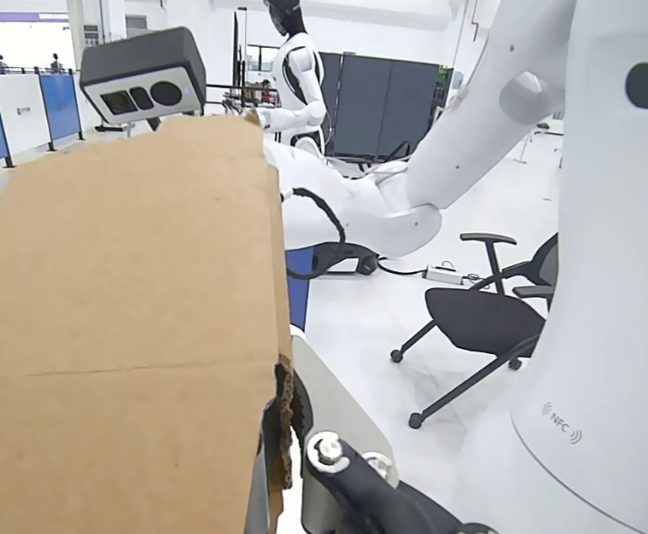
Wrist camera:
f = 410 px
Report the point-to-point distance between pixel <90, 94> and the carton located at <92, 359>.
A. 0.118 meters
B. 0.220 meters
B.
Which is nearest the camera out of pixel <34, 9> and the carton located at <92, 359>?
A. pixel <34, 9>
B. the carton located at <92, 359>
B.
Which object lies further away from the lens, pixel <285, 123> or pixel <381, 185>?
A. pixel <381, 185>
B. pixel <285, 123>
B.
